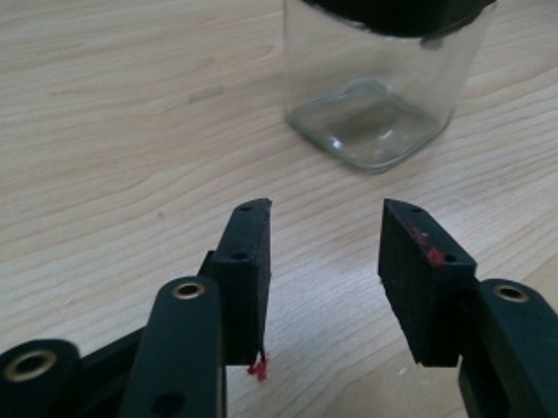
Query: Verify: the spot at (407, 154) has smaller depth from the camera than the spot at (541, 349). Answer in JSON.
Result: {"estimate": false}
